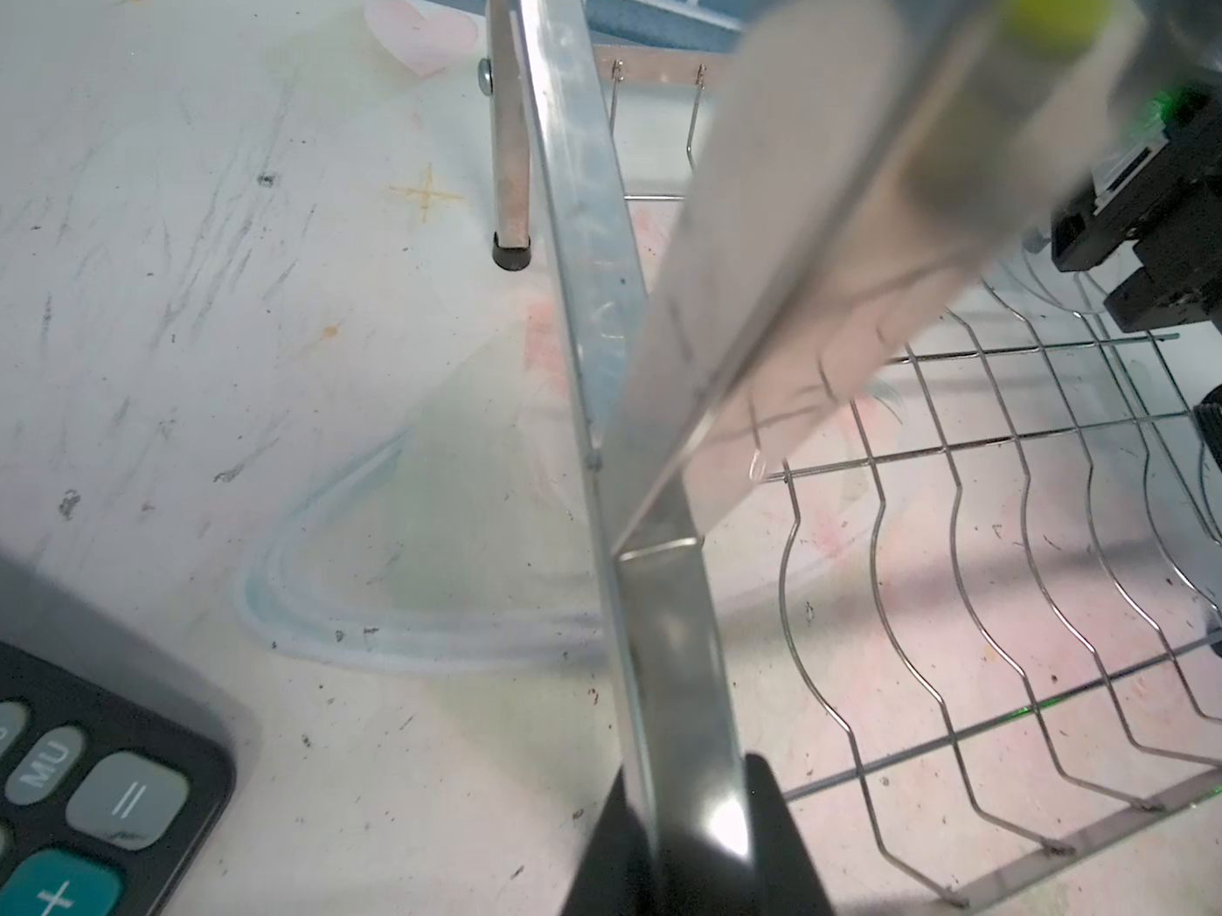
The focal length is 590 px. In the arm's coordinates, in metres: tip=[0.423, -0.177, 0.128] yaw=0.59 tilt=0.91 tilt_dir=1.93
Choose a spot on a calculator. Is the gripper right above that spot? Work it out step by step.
Calculator: pixel (51, 801)
Spot straight below the gripper: (685, 782)
Offset right in the picture ≈ -0.136 m
Offset up in the picture ≈ -0.009 m
Picture right, in the arm's axes = (cos(yaw), sin(yaw)) = (cos(0.59), sin(0.59)) = (0.831, 0.556)
Picture up, in the arm's axes = (-sin(yaw), cos(yaw)) = (-0.556, 0.831)
Move = offset right · picture right + offset up · picture up = -0.136 · (0.831, 0.556) + (-0.009) · (-0.556, 0.831) = (-0.108, -0.083) m
Goal = tip + move = (0.423, -0.177) + (-0.108, -0.083) = (0.315, -0.260) m
Length of the move = √((-0.108)² + (-0.083)²) = 0.136 m
Lined up (within 0.02 m)? 0.136 ≥ 0.02, so no
